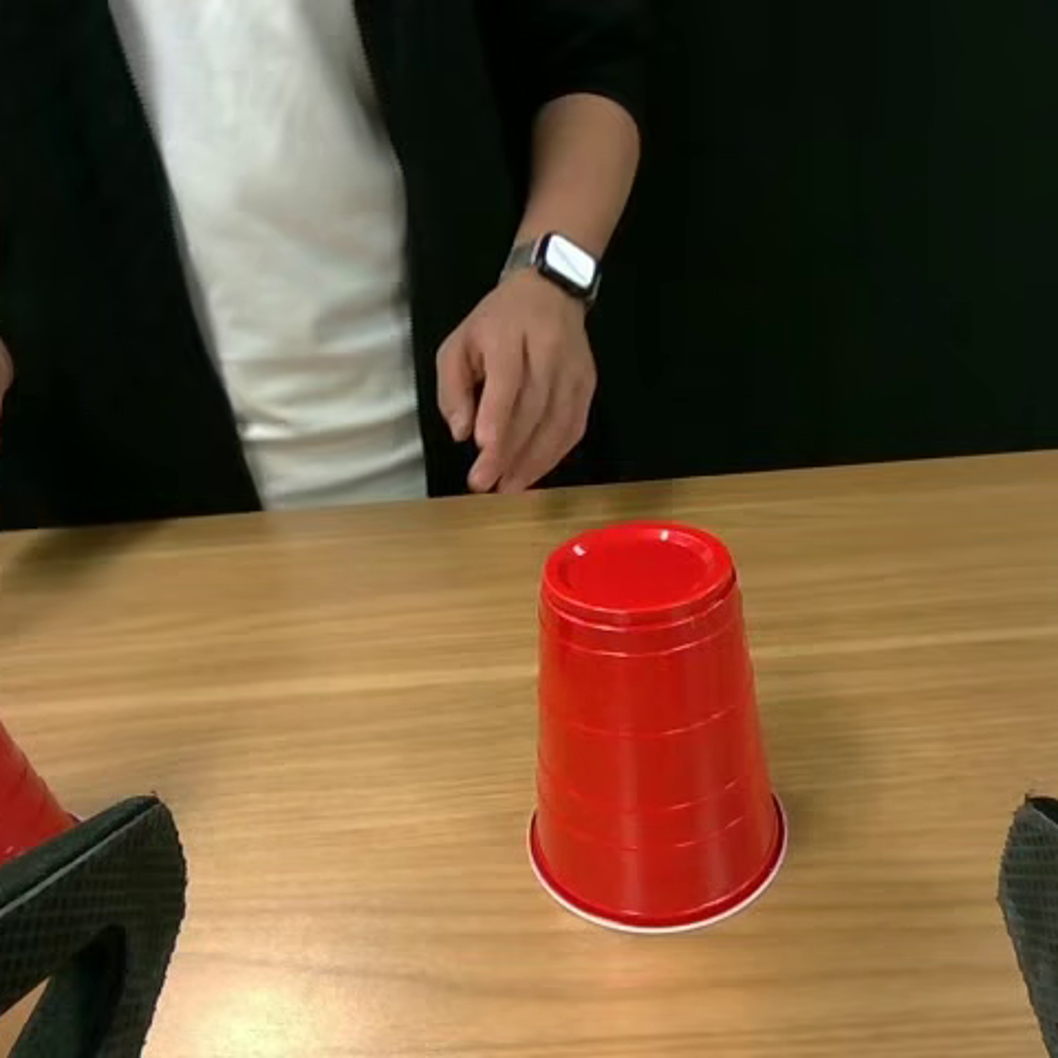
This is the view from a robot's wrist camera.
Q1. Would a ruler show the cup at (657, 836) as wider than 1.3 inches? True or false?
A1. true

Q2. Work out how long the cup at (657, 836) is. A rough figure will do. Reply in plain English.
A2. The maximum extent of the cup at (657, 836) is roughly 5 inches.

